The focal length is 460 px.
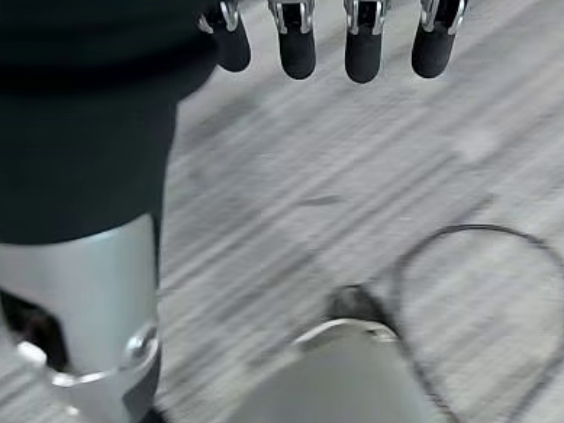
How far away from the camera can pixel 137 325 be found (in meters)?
0.09

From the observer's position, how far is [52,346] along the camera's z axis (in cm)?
8.2

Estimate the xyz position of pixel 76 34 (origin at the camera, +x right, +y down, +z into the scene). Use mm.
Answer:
(-23, -20, 53)

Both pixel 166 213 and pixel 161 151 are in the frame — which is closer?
pixel 161 151

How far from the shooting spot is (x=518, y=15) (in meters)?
0.57

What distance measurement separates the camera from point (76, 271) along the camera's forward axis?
0.234ft

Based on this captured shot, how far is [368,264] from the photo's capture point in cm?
55.0

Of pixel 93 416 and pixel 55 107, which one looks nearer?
pixel 55 107

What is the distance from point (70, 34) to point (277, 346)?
0.53 m

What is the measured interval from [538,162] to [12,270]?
598 mm

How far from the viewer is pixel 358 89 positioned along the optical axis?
1.929 ft

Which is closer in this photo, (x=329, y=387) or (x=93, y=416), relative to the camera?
(x=93, y=416)

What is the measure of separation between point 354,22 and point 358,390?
0.17 metres

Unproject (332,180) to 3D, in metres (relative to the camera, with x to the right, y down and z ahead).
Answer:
(0.064, -0.040, 0.572)

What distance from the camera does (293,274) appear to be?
0.56 meters

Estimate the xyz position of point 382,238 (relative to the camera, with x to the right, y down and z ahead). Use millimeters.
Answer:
(123, 33, 553)

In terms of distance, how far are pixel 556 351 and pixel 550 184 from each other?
0.654ft

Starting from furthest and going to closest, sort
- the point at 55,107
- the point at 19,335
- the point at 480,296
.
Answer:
the point at 480,296, the point at 19,335, the point at 55,107

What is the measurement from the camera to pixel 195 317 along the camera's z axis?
22.29 inches

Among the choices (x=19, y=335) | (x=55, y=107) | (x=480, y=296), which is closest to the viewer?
(x=55, y=107)

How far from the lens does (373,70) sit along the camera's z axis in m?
0.20

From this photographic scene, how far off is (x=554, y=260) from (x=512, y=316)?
8.6 cm

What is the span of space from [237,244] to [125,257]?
0.50 meters
